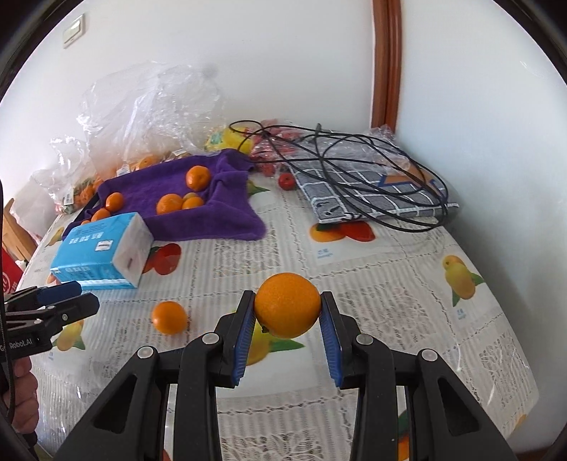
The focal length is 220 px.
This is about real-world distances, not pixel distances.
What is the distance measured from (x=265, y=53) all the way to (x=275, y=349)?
1.851 ft

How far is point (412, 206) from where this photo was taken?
10.82 inches

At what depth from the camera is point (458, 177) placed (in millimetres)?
310

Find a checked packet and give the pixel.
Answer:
[353, 199]

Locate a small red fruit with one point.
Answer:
(286, 181)

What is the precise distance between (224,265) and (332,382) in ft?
0.534

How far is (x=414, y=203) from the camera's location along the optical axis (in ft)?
0.908

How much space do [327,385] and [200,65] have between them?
61.2 centimetres

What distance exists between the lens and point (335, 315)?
0.090m

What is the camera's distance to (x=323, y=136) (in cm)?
43.0

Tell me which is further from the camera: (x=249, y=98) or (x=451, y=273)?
(x=249, y=98)

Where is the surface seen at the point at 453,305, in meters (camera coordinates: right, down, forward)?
(0.177, 0.076, 0.169)

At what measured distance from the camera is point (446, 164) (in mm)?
334

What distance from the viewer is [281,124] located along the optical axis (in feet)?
1.523

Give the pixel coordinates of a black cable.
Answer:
(355, 166)

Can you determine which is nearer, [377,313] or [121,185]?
[377,313]

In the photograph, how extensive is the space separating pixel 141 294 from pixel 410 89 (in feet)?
2.074

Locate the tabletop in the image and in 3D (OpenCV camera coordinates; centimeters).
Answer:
[373, 270], at (9.5, 4.2, 21.7)

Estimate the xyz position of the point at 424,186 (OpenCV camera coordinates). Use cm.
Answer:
(23.9, -7.8, 31.5)

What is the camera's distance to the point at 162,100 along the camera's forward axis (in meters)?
0.300

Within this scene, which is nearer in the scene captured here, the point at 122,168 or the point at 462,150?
the point at 462,150

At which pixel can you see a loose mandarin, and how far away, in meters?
(169, 317), 0.166 meters
